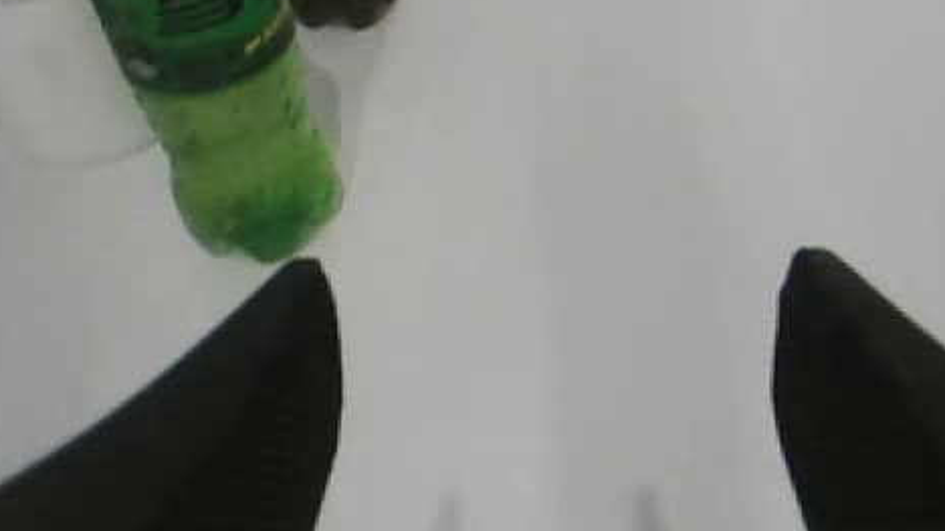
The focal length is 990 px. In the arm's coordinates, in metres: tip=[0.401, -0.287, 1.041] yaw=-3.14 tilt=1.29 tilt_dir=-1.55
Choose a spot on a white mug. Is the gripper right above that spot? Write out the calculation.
White mug: pixel (49, 21)
Going straight down, the gripper lands: below the picture
Offset right in the picture ≈ -0.199 m
Offset up in the picture ≈ 0.246 m
Picture right, in the arm's axes = (cos(yaw), sin(yaw)) = (cos(-3.14), sin(-3.14)) = (-1.000, -0.002)
Picture up, in the arm's axes = (-sin(yaw), cos(yaw)) = (0.002, -1.000)
Move = offset right × picture right + offset up × picture up = -0.199 × (-1.000, -0.002) + 0.246 × (0.002, -1.000) = (0.199, -0.246) m
Goal = tip + move = (0.401, -0.287) + (0.199, -0.246) = (0.600, -0.533) m
Length of the move = √(0.199² + (-0.246)²) = 0.316 m
Lined up (within 0.02 m)? 0.316 ≥ 0.02, so no
